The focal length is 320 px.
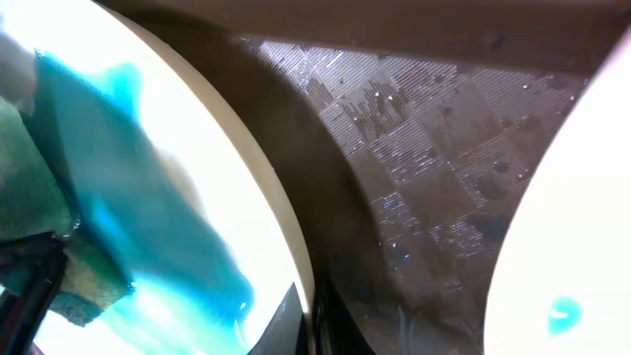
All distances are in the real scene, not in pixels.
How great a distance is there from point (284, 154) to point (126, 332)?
12.3cm

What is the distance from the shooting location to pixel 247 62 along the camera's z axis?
8.1 centimetres

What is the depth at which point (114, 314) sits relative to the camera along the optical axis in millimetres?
141

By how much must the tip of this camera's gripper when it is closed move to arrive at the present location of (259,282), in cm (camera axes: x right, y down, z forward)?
(-1.6, -0.1, 0.6)

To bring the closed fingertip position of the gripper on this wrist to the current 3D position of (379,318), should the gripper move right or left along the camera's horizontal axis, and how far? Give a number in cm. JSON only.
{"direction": "right", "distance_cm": 2.0}

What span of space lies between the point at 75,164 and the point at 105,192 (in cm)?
1.5

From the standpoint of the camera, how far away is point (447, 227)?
75 mm

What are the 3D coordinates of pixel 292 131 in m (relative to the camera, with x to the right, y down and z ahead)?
(-0.005, -0.012, 0.083)

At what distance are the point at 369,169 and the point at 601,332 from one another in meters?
0.056

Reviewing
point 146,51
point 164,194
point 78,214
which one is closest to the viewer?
point 146,51

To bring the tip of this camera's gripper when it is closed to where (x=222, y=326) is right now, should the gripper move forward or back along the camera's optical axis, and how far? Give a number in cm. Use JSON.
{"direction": "forward", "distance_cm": 2.2}

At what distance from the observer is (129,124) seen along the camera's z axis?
9.8 centimetres

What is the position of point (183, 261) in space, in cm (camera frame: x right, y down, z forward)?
(-4.5, 3.0, 11.2)

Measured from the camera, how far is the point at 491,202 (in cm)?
6.9

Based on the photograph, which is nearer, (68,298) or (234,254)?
(234,254)

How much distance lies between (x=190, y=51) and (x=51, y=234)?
9.8 centimetres

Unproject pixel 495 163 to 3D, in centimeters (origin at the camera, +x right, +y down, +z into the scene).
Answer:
(3.8, -0.3, 6.6)

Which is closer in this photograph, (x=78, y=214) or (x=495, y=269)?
(x=495, y=269)

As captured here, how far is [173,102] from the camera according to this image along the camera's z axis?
88 millimetres

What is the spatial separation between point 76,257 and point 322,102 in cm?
12.4

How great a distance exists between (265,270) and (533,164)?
2.95 inches

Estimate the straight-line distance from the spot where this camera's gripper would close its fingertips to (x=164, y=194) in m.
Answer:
0.057

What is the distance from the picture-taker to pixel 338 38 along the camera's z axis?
70 mm

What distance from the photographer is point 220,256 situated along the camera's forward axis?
0.340ft

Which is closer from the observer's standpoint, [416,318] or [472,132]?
[472,132]

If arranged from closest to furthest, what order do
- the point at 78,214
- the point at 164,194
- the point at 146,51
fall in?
the point at 146,51 → the point at 164,194 → the point at 78,214

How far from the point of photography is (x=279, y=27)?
75 mm
